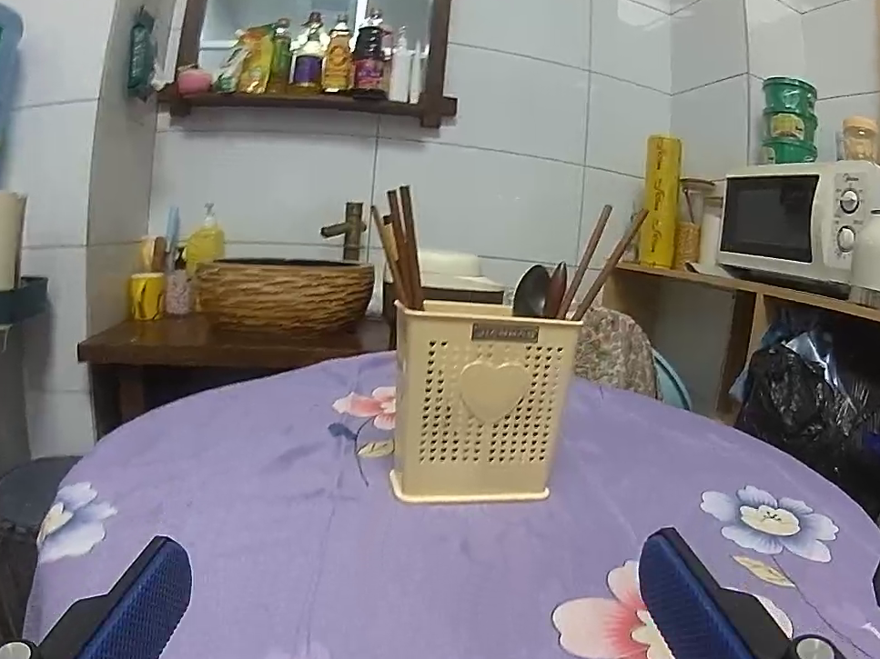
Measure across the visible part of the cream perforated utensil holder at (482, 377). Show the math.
Actual span ≈ 13.5 cm
Edges: (397, 400), (564, 408)
Span in pixels = √((564 − 397)² + (408 − 400)²) = 167 px
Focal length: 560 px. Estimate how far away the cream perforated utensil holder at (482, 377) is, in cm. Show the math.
Depth = focal length × actual span / span in pixels = 560 × 13.5 / 167 = 45.3 cm
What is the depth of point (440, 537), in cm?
39.2
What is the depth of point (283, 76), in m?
1.21
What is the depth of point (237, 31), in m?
1.23
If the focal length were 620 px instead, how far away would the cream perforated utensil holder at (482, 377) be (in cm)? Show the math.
Depth = focal length × actual span / span in pixels = 620 × 13.5 / 167 = 50.1 cm
